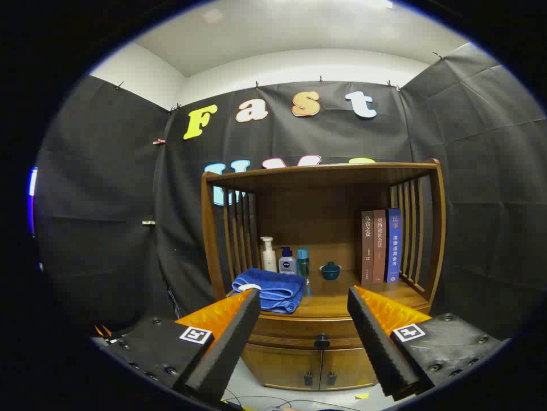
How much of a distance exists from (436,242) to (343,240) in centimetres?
38.1

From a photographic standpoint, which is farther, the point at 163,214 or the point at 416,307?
the point at 163,214

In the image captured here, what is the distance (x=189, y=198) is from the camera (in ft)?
3.988

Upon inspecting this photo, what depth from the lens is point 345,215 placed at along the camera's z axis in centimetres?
65.8

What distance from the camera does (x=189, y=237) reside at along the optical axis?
121.4cm

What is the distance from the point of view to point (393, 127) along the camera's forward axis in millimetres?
999

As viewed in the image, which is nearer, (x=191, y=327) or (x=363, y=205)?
(x=191, y=327)

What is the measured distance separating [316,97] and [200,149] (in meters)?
0.973

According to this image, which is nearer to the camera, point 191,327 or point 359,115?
point 191,327

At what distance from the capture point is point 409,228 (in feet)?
1.492

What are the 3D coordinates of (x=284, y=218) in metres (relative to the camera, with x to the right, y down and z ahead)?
(0.043, 0.060, 0.726)

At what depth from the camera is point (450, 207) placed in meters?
0.618

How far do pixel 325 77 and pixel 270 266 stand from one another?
1.730 m

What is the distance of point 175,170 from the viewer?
1.264 m

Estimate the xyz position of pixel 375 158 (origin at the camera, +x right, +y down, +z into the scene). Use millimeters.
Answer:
(618, -346, 1003)

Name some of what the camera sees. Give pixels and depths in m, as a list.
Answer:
- dark round knob [321, 341]: 0.299 m
- top shelf [321, 172]: 0.384 m
- countertop [333, 299]: 0.420 m
- folded blue towel [271, 289]: 0.422 m
- small dark teal lidded bowl [330, 270]: 0.553 m

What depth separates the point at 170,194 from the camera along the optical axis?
1.253 metres

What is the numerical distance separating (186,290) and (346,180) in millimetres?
1409
